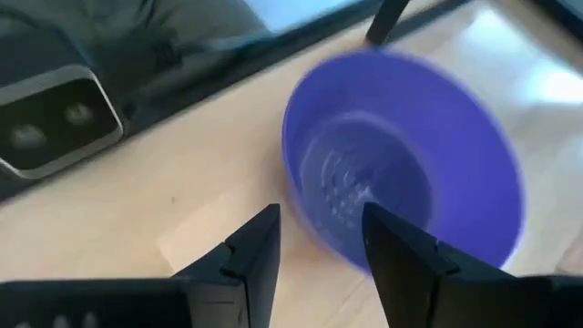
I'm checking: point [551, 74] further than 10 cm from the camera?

Yes

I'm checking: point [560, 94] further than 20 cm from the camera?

Yes

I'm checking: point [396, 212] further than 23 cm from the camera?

No

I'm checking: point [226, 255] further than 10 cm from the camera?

No

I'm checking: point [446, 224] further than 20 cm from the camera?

No

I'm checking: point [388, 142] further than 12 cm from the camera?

Yes

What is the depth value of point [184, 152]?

That's 15.0 cm.

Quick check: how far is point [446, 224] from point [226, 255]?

Around 13.8 cm.

